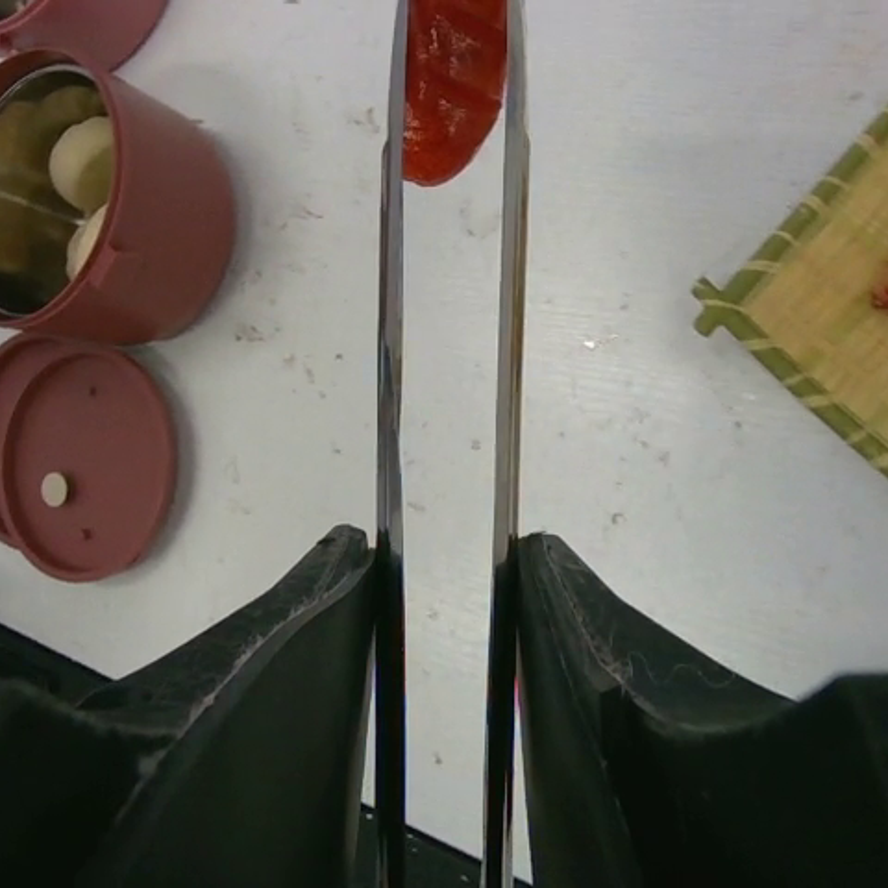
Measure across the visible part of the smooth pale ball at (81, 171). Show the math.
Actual span ≈ 4.7 cm
Endpoints: (81, 123), (81, 209)
Apparent span = 209 − 123 = 86 px
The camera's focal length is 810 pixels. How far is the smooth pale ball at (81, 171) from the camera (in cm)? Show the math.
Distance from the camera = focal length × actual span / apparent span = 810 × 4.7 / 86 = 44.3 cm
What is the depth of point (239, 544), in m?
0.46
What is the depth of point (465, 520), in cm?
39.5
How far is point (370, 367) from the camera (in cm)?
42.3
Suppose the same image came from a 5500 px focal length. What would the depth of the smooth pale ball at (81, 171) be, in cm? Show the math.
Distance from the camera = focal length × actual span / apparent span = 5500 × 4.7 / 86 = 300.6 cm
